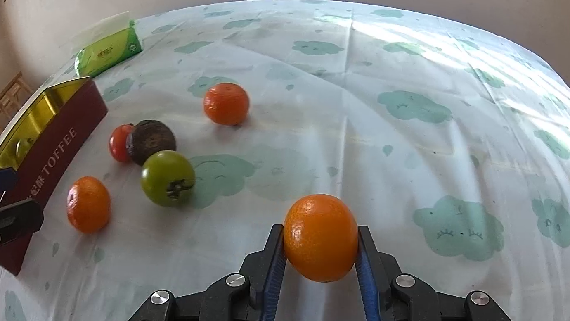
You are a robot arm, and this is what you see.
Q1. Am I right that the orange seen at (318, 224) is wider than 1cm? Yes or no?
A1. yes

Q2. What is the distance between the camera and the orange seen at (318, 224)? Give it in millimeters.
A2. 102mm

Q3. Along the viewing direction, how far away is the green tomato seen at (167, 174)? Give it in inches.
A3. 5.1in

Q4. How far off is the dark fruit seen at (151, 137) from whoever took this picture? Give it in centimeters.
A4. 15.8cm

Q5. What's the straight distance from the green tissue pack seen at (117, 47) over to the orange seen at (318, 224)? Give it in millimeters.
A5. 453mm

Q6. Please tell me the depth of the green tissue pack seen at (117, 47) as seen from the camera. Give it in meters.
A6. 0.293m

